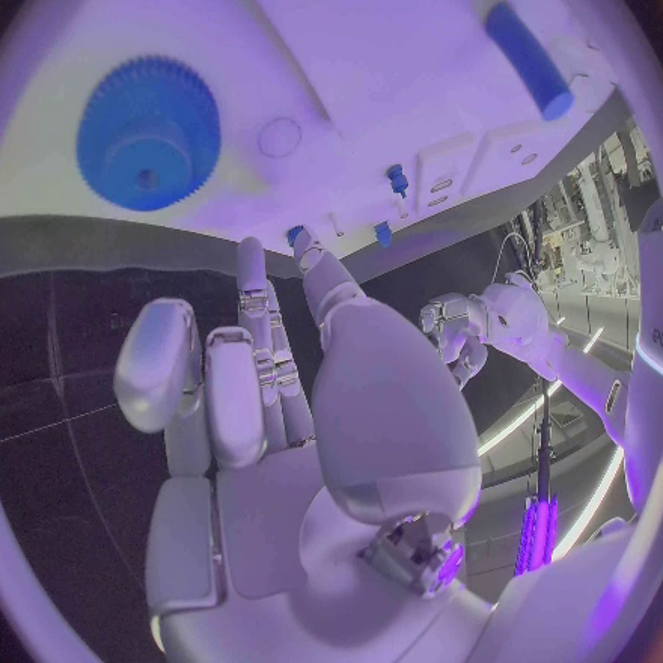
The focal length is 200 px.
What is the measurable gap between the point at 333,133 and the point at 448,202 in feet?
0.707

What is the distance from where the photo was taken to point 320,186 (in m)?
0.140

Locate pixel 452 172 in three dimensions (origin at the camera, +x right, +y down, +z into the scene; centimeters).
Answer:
(11.9, -12.2, 15.4)

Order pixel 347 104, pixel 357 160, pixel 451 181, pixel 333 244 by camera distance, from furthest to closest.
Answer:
pixel 333 244, pixel 451 181, pixel 357 160, pixel 347 104

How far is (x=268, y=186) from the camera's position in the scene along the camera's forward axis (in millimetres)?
119

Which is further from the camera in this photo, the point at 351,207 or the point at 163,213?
the point at 351,207

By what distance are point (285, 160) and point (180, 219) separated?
7.9 centimetres

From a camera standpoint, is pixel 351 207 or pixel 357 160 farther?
pixel 351 207

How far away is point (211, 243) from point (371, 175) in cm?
14.5

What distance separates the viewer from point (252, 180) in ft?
0.352

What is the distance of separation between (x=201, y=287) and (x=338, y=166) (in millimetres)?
764

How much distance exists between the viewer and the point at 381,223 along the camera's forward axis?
0.822 ft

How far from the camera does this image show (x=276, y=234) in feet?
0.612

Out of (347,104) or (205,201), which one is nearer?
(347,104)

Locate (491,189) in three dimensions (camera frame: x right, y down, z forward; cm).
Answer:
(23.4, -16.2, 21.4)

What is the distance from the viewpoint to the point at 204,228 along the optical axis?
0.129 m

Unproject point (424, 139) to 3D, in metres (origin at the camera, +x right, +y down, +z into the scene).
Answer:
(0.069, -0.112, 0.115)

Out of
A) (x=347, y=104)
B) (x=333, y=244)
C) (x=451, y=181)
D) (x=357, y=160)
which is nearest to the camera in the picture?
(x=347, y=104)

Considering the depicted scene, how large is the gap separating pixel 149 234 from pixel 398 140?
0.599 feet

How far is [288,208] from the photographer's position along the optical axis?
153mm

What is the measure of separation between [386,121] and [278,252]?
0.169 m

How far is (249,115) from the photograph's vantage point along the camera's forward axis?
0.216 ft

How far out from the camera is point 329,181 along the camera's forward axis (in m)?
0.139
